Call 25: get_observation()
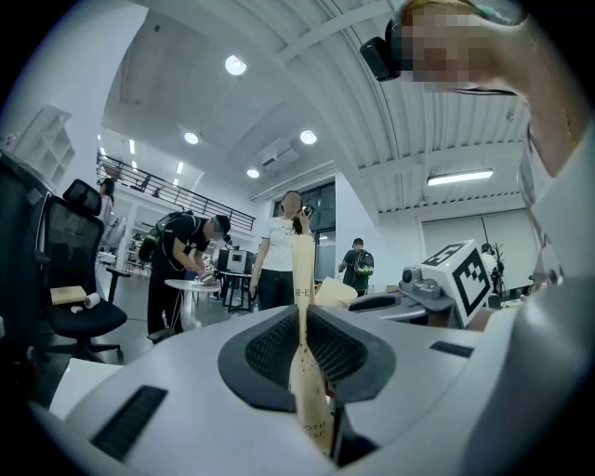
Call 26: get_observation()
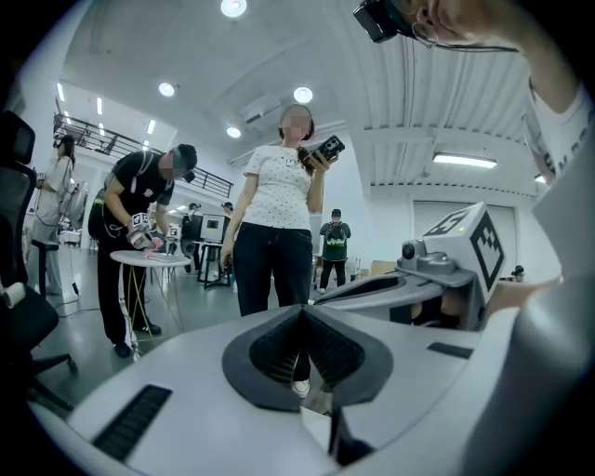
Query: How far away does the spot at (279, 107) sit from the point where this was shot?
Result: ~3.41 m.
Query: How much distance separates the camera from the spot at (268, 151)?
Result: ~0.65 m.
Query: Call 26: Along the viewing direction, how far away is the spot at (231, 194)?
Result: ~5.82 m.
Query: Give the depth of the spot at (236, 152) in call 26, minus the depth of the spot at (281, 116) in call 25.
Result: 1.87 m.
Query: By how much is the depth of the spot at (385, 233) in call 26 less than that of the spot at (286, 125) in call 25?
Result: 0.79 m.
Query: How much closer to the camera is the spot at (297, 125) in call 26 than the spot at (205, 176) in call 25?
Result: 4.96 m.
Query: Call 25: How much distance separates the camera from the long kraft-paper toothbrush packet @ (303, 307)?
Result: ~0.10 m.
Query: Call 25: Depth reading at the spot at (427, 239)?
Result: ~2.75 m.
